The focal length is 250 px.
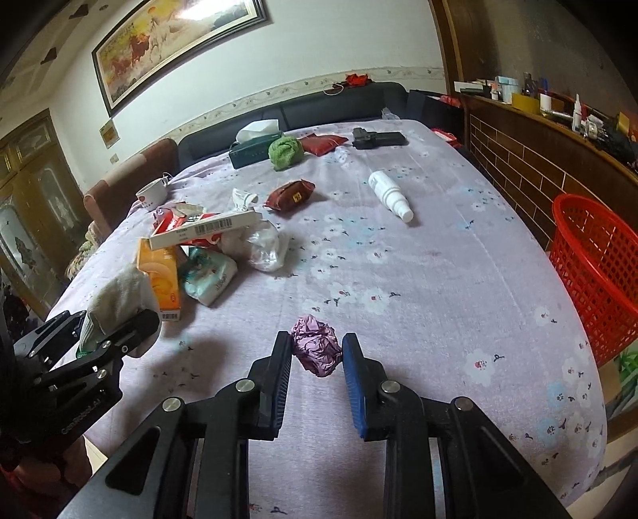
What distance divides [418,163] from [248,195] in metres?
0.29

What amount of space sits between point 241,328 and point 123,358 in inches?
5.98

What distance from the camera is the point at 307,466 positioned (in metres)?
0.11

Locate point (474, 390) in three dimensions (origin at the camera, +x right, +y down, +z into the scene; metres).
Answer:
(0.098, 0.070, 0.114)

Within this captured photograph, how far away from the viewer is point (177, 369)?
0.577 ft

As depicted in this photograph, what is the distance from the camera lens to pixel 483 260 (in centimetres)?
18.3

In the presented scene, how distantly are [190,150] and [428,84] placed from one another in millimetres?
1849

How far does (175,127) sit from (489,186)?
2.36 m

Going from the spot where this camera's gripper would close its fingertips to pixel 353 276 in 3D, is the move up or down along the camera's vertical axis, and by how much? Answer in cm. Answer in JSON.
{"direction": "up", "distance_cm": 3.6}

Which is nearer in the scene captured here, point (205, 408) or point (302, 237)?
point (205, 408)

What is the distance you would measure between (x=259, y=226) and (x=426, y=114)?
4.184 feet

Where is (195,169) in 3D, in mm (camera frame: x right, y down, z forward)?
(-363, -324, 638)

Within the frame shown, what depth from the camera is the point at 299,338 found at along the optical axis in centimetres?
11.2

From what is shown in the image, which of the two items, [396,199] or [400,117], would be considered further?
[400,117]

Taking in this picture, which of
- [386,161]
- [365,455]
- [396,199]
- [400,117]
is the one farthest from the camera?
[400,117]

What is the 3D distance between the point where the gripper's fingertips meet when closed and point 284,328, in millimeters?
63

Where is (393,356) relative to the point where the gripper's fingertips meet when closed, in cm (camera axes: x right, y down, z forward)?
(5.1, 1.7, 2.0)

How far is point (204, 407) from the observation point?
6.2 cm

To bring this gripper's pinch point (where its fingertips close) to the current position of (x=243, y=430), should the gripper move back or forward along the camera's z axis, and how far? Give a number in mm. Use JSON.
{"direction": "back", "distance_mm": 74}

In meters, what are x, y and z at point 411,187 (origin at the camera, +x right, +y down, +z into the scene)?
(0.133, -0.121, 0.302)

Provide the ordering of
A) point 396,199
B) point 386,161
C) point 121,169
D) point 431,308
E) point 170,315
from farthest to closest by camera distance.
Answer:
point 121,169, point 386,161, point 396,199, point 170,315, point 431,308

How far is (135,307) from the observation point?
0.445 ft

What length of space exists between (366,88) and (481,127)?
823 mm

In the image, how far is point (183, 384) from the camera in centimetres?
16.4

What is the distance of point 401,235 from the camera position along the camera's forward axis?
0.23 metres

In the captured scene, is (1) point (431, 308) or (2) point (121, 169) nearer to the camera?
(1) point (431, 308)

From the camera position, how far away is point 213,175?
574 mm
